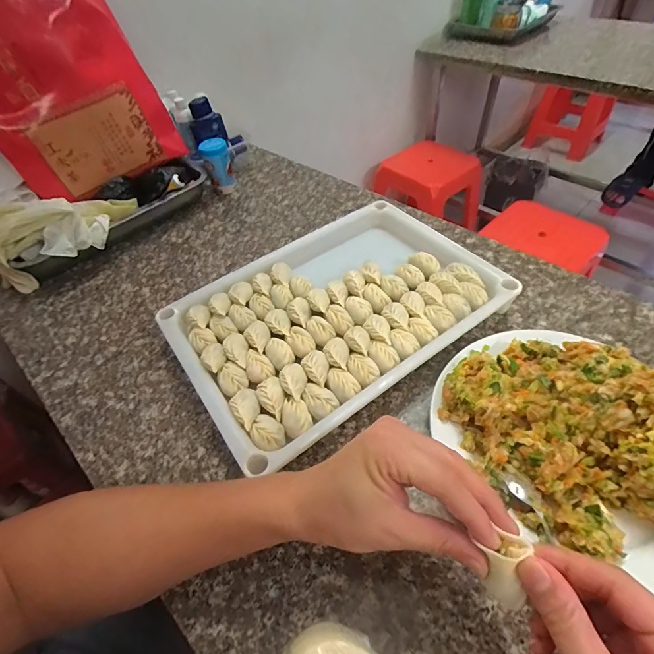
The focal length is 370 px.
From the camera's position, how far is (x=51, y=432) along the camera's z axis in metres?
0.990

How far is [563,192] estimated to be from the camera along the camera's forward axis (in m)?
1.966

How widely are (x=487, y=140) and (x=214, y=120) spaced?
1.685 m

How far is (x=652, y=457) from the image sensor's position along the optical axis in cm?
27.9

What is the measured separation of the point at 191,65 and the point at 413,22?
0.854m

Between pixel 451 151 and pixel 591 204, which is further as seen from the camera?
pixel 591 204

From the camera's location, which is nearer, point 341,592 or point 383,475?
point 383,475

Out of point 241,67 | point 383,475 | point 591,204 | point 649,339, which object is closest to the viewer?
point 383,475

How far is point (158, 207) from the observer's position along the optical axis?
65.6cm

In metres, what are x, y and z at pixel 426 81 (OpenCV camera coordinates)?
(0.363, -0.899, 1.344)

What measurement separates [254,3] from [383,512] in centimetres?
112.5

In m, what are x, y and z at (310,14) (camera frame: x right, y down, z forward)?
(-0.047, -0.868, 1.019)

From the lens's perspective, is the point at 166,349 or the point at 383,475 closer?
the point at 383,475

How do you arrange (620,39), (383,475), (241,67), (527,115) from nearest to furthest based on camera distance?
(383,475), (241,67), (620,39), (527,115)

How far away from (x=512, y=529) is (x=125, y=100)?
755 millimetres

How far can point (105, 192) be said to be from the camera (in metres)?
0.621

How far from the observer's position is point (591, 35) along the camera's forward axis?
1.191 metres

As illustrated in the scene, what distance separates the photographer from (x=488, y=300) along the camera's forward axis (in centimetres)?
44.2

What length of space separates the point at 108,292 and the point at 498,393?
563mm

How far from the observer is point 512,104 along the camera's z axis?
1.890m

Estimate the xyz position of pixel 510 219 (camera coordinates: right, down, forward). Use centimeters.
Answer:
(52.1, -30.4, 104.2)

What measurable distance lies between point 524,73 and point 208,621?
142.9cm

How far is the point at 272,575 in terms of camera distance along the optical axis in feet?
1.034
